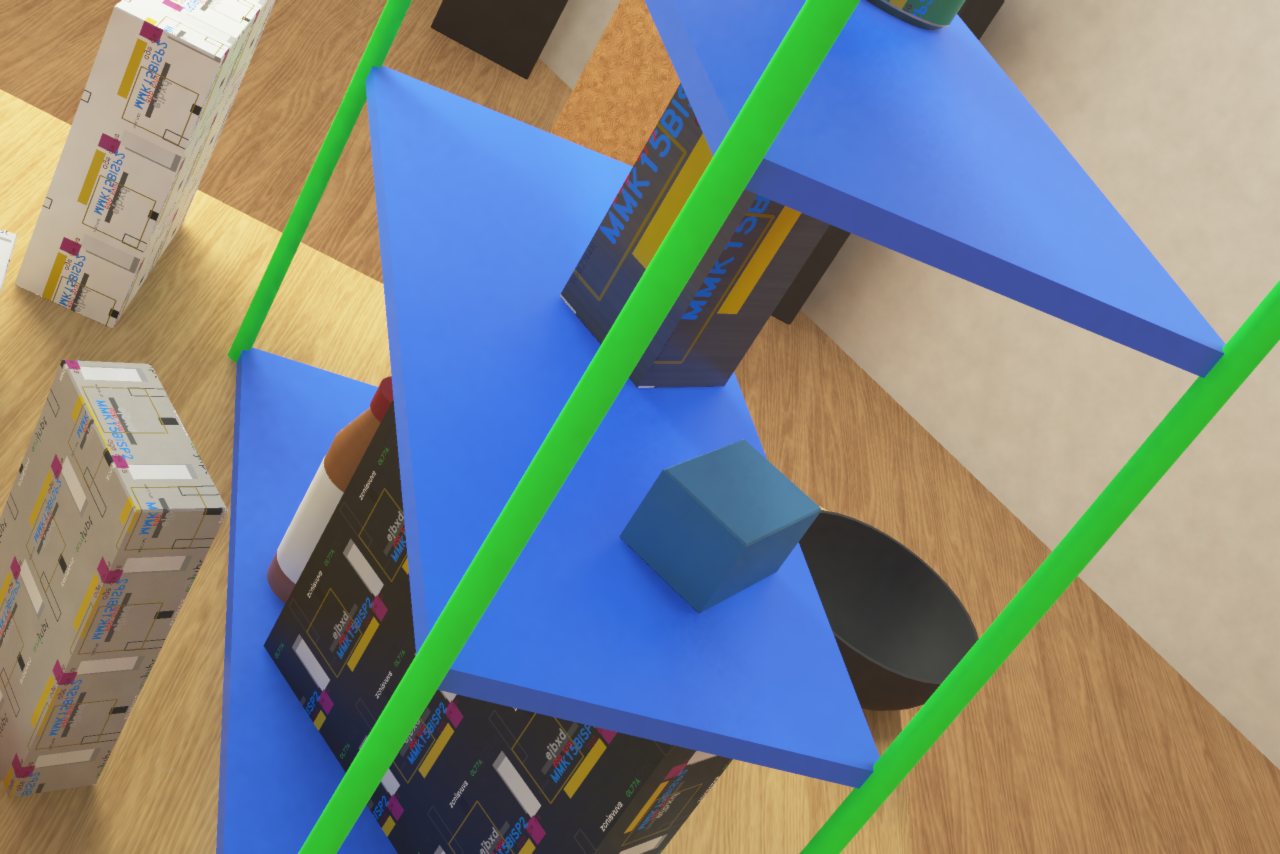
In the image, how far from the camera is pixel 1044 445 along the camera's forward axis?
11.566 ft

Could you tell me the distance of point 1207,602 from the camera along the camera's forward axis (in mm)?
3322

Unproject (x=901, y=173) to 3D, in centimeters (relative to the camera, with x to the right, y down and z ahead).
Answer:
(8.1, -7.8, 49.3)

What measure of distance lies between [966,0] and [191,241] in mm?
2640

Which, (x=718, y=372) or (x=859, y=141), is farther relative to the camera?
(x=718, y=372)

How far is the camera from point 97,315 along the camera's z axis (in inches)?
38.06

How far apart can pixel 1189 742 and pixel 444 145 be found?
270.0 cm

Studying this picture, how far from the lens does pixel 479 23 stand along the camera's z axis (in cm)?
413.7

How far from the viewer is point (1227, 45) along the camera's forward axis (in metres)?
3.198

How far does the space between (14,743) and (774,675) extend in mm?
324

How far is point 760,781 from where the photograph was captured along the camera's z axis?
3.081 ft

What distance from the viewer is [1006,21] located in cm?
349.6

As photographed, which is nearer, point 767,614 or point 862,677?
point 767,614

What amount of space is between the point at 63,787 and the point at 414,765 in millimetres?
153

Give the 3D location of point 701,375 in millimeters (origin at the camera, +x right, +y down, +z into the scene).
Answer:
(30, -25, 785)

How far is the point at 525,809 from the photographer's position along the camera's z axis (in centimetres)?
68.7

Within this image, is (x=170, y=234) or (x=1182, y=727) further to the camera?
(x=1182, y=727)
